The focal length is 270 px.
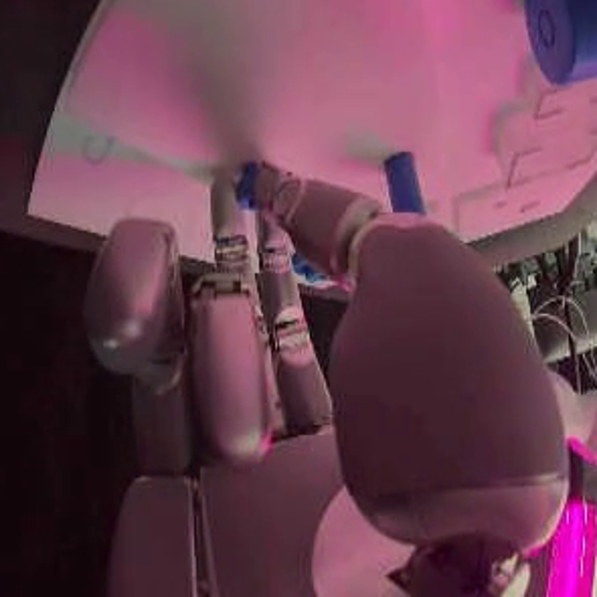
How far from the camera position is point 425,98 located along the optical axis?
97 millimetres

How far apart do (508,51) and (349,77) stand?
0.07 m

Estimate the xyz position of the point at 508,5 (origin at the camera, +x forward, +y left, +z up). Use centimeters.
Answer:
(5.2, -7.0, 8.2)

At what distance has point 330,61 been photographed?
81 millimetres

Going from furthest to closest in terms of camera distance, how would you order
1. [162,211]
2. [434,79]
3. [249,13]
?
[162,211]
[434,79]
[249,13]

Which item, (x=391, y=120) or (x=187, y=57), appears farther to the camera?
(x=391, y=120)

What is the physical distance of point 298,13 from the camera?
6.5 centimetres

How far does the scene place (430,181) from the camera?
0.530 feet

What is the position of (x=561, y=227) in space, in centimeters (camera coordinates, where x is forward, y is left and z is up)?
(33.2, -47.0, 9.5)

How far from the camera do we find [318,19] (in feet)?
0.22

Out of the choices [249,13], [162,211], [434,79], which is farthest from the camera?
[162,211]

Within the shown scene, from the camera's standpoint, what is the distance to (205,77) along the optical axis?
81 millimetres

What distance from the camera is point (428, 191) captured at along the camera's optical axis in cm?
17.5

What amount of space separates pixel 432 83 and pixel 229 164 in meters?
0.10

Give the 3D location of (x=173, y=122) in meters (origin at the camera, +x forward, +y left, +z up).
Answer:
(0.096, 0.053, 0.055)

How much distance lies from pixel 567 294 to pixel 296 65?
3.028 feet

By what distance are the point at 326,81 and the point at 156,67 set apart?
2.44 inches

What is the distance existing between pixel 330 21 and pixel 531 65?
94 mm

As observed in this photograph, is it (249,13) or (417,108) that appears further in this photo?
(417,108)

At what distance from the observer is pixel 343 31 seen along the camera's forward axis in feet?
0.23

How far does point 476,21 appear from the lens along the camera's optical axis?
0.06 metres

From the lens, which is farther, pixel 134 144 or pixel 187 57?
pixel 134 144

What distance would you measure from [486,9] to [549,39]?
0.080ft
